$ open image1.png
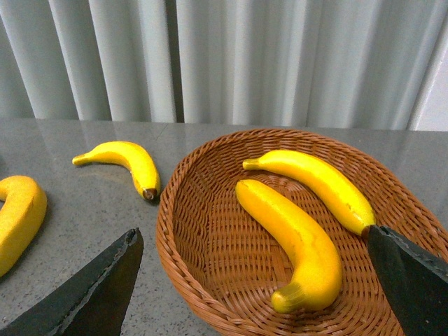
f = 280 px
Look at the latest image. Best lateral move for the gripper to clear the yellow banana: left.
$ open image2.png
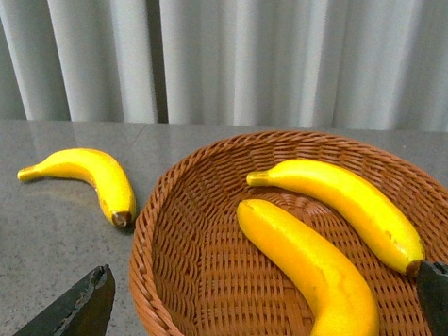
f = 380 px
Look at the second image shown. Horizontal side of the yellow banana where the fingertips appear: left
